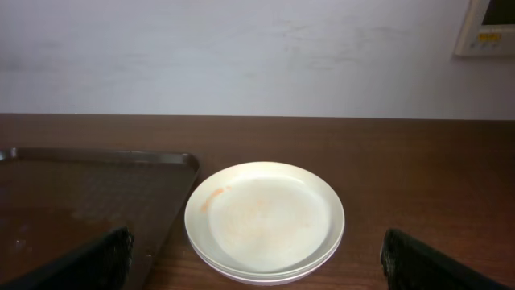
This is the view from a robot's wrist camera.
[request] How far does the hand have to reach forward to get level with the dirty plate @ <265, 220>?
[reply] 185 mm
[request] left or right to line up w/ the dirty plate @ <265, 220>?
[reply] right
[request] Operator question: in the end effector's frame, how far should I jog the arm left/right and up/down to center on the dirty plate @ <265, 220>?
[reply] right 12 mm; down 150 mm
